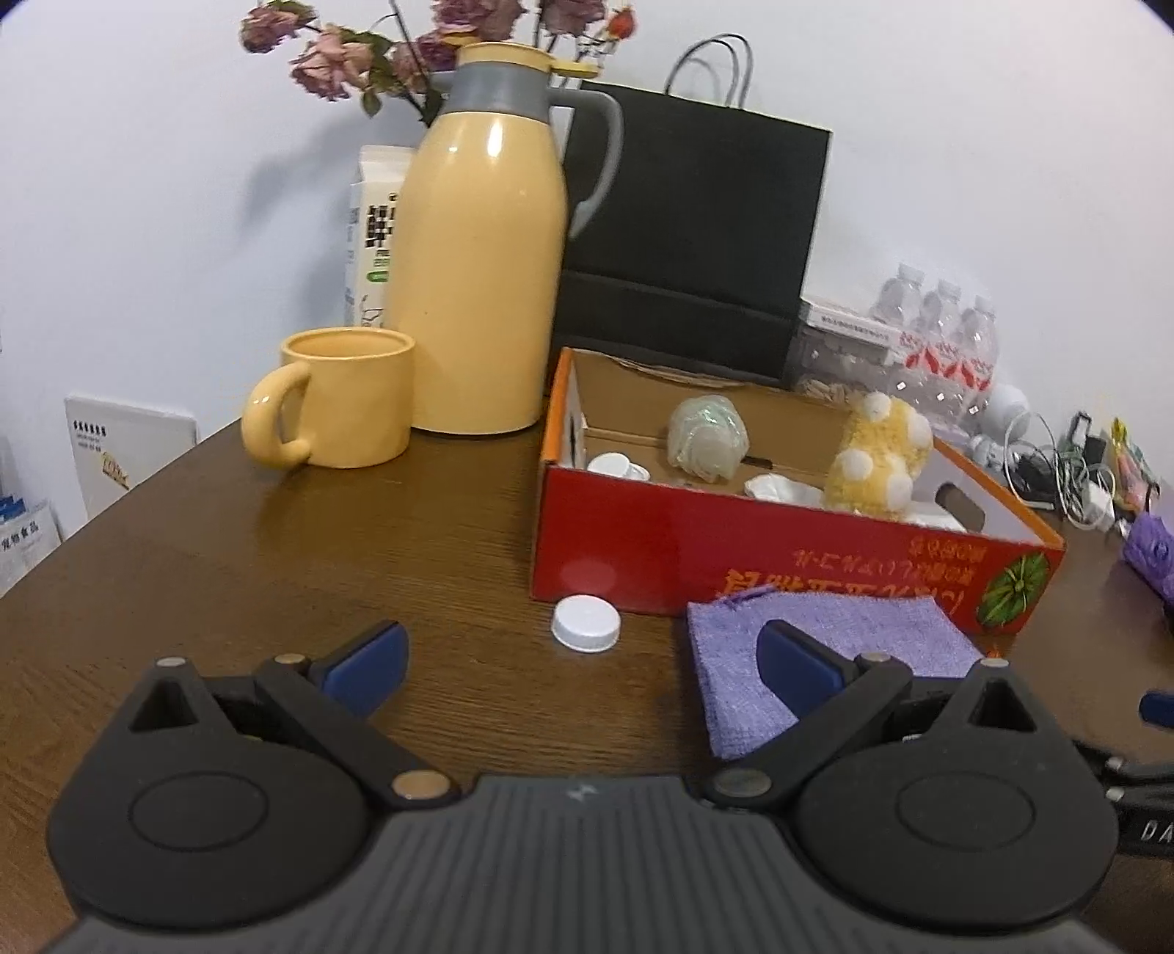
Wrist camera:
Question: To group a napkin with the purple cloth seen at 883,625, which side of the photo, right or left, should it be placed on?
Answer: right

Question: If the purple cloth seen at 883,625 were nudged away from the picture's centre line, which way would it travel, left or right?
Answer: right

